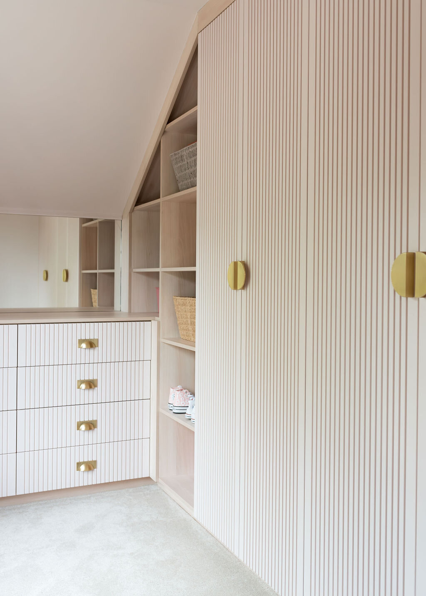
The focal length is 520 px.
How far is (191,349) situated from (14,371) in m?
0.79

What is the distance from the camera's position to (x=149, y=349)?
2602 millimetres

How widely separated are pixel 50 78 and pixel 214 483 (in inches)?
70.3

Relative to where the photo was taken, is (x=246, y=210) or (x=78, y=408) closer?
(x=246, y=210)

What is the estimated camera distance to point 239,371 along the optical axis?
1817 millimetres

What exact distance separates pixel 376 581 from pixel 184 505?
3.94ft

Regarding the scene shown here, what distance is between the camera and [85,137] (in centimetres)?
253

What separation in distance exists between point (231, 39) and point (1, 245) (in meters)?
1.61

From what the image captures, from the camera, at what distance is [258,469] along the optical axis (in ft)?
5.56

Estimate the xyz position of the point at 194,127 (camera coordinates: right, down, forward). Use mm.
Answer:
(-90, -849, 2590)

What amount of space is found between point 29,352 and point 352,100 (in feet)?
5.65

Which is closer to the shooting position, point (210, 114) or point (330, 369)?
point (330, 369)

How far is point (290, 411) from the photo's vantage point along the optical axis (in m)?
1.54

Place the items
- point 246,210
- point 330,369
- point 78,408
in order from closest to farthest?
point 330,369, point 246,210, point 78,408

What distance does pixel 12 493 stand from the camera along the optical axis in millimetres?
2295

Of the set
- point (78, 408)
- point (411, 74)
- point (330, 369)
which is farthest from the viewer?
point (78, 408)

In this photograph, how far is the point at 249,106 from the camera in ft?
5.78

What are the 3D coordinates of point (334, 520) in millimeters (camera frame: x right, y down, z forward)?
(316, 579, 1352)

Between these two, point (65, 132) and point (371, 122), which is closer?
point (371, 122)

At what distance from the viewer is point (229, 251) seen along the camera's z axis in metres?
1.88

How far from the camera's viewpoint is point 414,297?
3.65 feet

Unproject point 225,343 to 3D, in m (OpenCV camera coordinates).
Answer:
(0.05, 0.17, 1.91)

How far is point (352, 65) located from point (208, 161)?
84 centimetres
